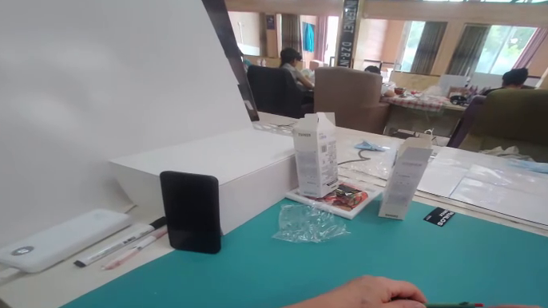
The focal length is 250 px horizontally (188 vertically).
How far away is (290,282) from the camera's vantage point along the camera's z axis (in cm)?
33.5

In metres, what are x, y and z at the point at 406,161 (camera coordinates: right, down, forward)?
(0.230, 0.009, 0.418)

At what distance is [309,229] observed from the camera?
43.6 centimetres

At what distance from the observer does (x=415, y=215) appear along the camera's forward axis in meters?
0.484

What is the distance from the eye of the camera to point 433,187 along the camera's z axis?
2.068 feet

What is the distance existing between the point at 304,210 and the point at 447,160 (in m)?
0.717

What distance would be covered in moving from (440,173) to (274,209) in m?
0.589

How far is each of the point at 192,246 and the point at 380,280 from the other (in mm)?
316

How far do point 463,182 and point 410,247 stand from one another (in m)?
0.450

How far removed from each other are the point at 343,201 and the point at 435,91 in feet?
13.133

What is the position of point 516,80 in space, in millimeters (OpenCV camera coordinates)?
(2383, -1034, 2321)

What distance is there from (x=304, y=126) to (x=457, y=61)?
25.050 feet

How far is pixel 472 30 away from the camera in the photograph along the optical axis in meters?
5.158

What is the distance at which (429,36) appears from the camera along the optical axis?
6.008 metres

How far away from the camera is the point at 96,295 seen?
13.34 inches

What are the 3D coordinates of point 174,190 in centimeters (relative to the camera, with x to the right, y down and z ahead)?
(-14.2, 7.5, 41.7)

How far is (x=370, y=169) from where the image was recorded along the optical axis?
71.5 centimetres

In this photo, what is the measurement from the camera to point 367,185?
0.611 m
